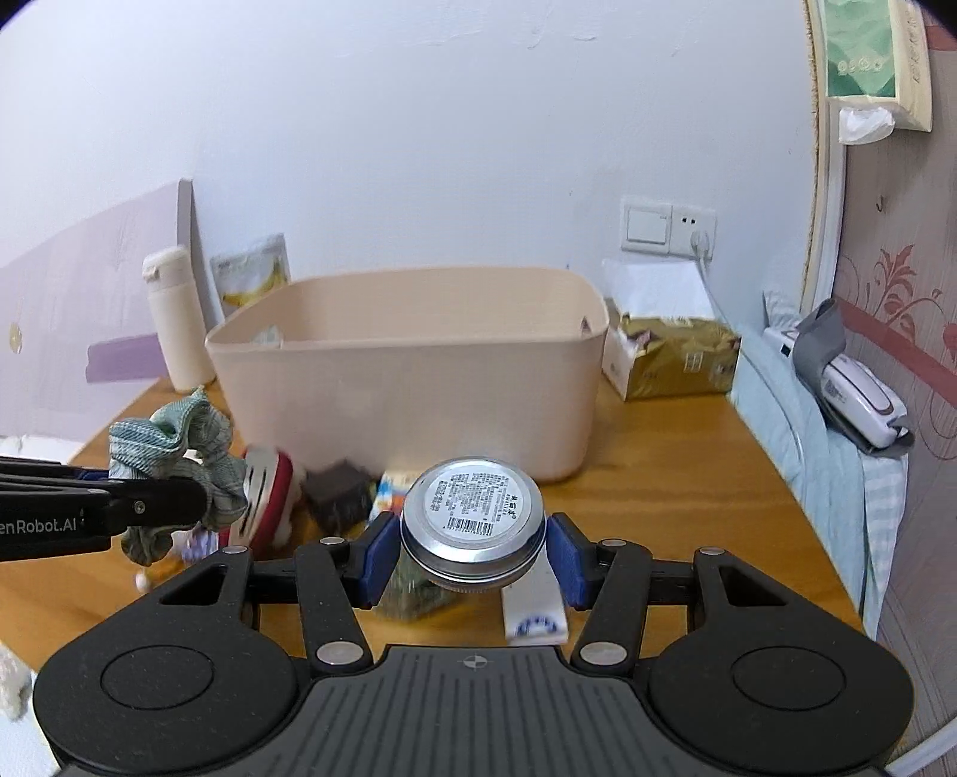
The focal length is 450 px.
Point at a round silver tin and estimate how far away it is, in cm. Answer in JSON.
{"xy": [473, 516], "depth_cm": 13.8}
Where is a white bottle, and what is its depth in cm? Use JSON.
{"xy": [167, 271], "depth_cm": 41.2}
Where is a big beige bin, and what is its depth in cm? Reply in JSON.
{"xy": [393, 368], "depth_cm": 26.4}
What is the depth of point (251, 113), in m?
0.588
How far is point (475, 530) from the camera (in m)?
0.134
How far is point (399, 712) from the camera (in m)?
0.046
